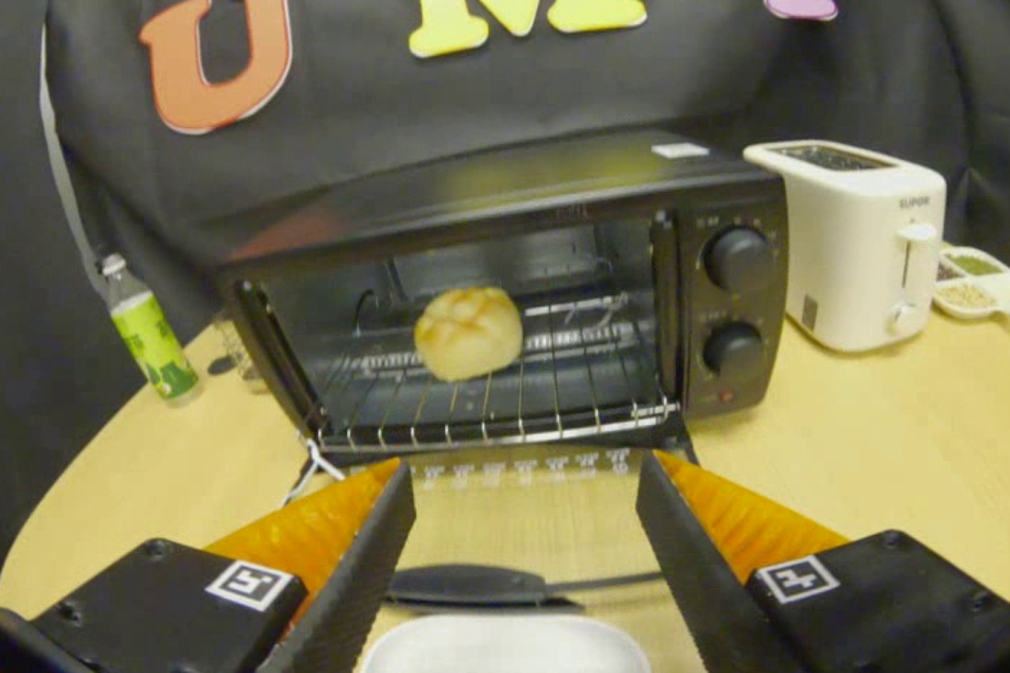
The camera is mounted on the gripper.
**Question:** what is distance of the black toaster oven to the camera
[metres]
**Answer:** Judging by eye, the black toaster oven is 0.215 m from the camera.

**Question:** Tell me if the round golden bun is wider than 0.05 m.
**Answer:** yes

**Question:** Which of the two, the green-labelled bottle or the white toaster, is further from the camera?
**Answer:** Checking the green-labelled bottle against the white toaster, the farther from the camera turns out to be the green-labelled bottle.

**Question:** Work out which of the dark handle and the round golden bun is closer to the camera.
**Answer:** The nearer to the camera, of the dark handle and the round golden bun, is the dark handle.

